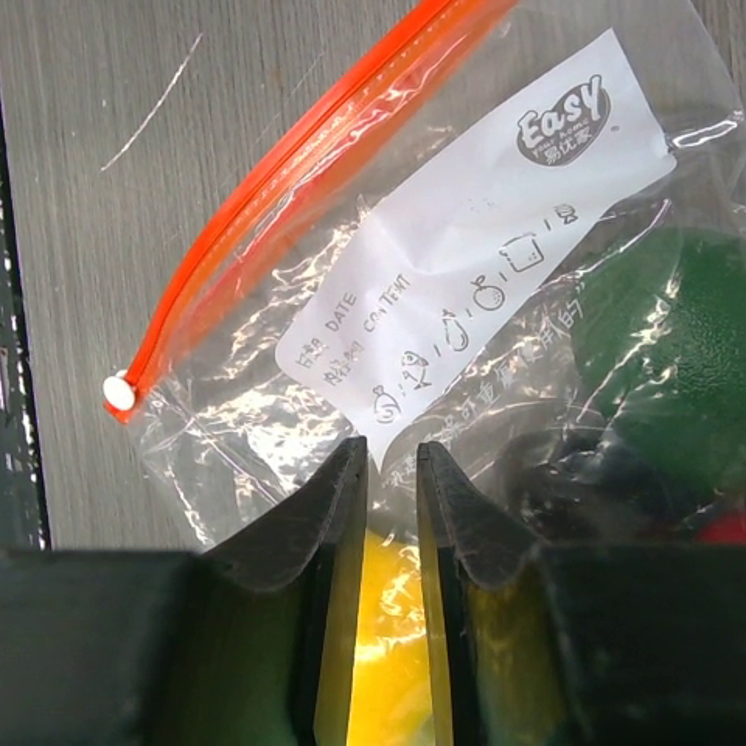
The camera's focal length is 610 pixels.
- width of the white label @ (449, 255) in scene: 2 in
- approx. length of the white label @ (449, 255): 5 in
